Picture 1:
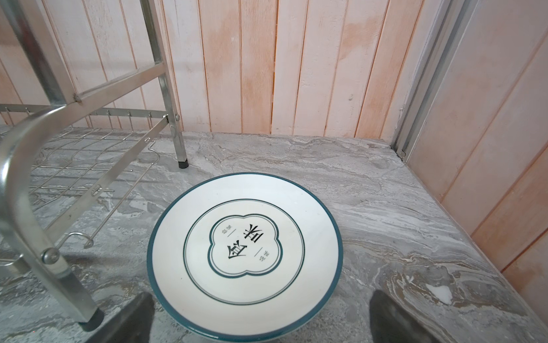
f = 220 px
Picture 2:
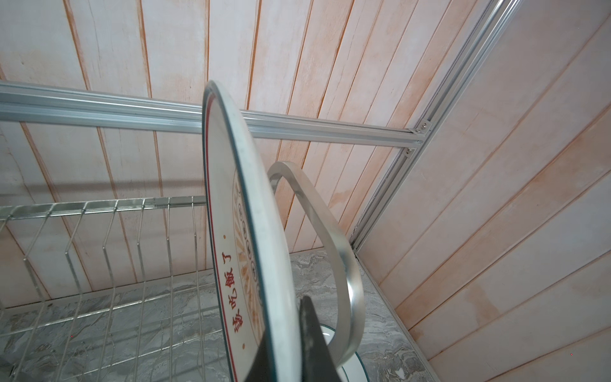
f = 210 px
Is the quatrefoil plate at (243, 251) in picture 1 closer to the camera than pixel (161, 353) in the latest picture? Yes
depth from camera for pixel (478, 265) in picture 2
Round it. Roughly 45 centimeters
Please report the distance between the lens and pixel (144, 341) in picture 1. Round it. Roughly 7 centimeters
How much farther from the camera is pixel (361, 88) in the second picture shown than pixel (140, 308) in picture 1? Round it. 35 centimeters
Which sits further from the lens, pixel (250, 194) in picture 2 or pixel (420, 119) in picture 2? Pixel (420, 119) in picture 2
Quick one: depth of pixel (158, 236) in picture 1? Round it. Roughly 22 centimeters
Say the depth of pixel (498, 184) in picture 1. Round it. Roughly 32 centimeters
